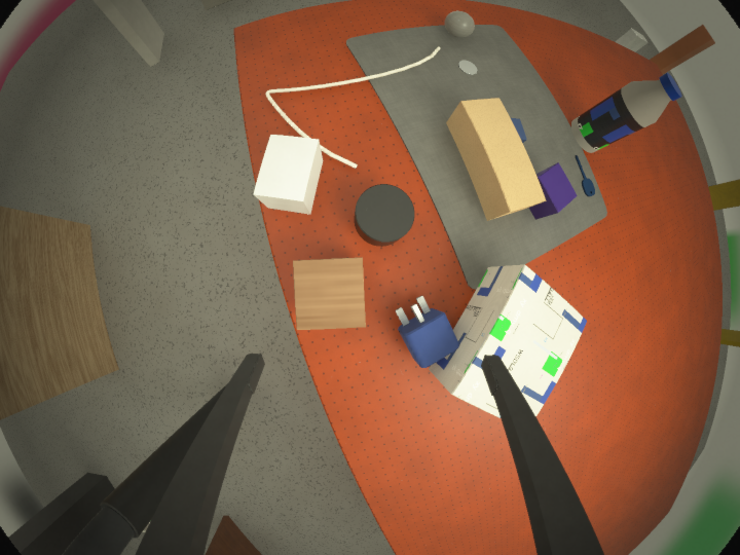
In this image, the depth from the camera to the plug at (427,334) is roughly 0.219 m.
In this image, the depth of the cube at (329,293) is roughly 0.200 m.
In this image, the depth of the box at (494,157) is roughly 0.215 m.
